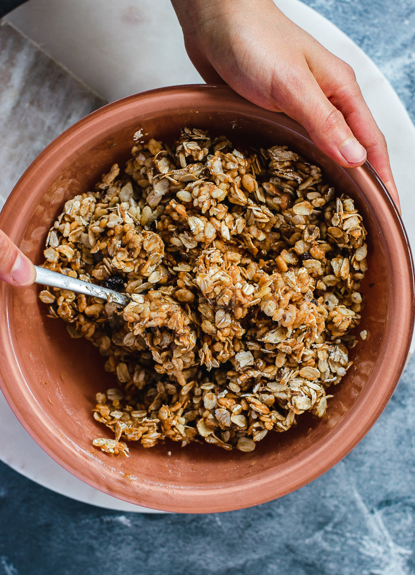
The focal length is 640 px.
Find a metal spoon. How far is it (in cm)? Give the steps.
Location: (79, 286)
Opposite edges: (37, 274), (130, 301)
Size in pixels = sqrt((130 - 37)**2 + (301 - 274)**2) = 97 px
Real size ~ 5.0 cm
Depth = focal length * real size / size in pixels = 640 * 5.0 / 97 = 33.0 cm
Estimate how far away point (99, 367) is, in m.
0.382
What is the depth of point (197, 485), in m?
0.341
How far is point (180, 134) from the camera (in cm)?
35.7
